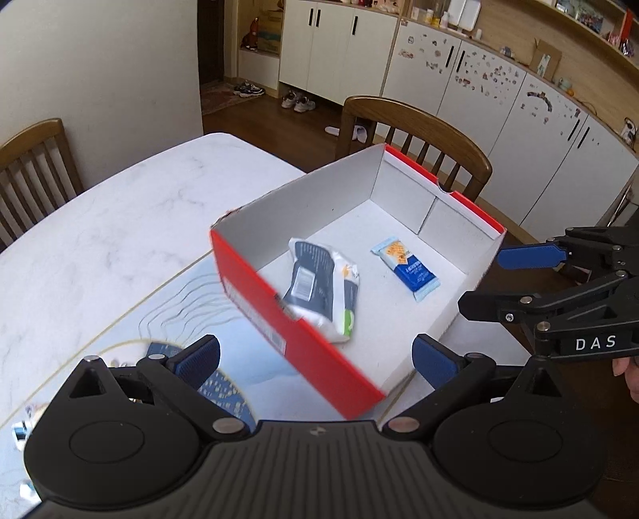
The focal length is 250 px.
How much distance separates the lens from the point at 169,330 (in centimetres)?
23.4

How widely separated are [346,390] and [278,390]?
7.7cm

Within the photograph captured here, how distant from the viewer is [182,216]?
1.000 feet

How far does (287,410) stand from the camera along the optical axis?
0.695 ft

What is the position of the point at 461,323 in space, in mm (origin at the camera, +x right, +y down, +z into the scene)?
(204, 77, 301)

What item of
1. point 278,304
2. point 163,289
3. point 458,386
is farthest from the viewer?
point 163,289

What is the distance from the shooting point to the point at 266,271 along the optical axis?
29.4 cm

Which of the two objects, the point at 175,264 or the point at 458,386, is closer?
the point at 458,386

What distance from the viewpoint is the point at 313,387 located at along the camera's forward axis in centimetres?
22.7

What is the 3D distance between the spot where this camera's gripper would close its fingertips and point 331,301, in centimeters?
14.1

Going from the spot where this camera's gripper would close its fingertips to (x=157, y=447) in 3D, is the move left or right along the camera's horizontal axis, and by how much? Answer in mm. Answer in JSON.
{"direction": "left", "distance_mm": 37}

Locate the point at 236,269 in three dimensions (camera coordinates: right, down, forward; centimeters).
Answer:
(-6.8, 0.1, 20.6)

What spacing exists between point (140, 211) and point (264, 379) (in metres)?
0.298

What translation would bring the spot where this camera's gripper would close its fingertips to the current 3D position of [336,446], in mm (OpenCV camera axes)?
(5, 7, -83)

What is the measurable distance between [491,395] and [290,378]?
0.195 meters

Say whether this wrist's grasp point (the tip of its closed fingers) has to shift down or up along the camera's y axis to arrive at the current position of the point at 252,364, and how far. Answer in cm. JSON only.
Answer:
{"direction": "down", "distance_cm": 6.1}

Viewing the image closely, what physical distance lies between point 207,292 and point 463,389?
0.858ft

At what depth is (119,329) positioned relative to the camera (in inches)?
8.70

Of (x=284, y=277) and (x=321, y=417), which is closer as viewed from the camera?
(x=321, y=417)

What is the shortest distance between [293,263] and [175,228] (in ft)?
0.558

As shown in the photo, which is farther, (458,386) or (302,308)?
(302,308)

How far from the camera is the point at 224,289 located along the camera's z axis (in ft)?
0.859

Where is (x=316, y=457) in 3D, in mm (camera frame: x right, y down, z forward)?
(0, 42, 44)

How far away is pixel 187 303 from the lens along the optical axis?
0.252m

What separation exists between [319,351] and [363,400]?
2.07 inches

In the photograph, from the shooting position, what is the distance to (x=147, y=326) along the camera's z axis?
0.231 metres

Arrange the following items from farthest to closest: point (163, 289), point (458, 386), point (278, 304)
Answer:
point (163, 289)
point (278, 304)
point (458, 386)
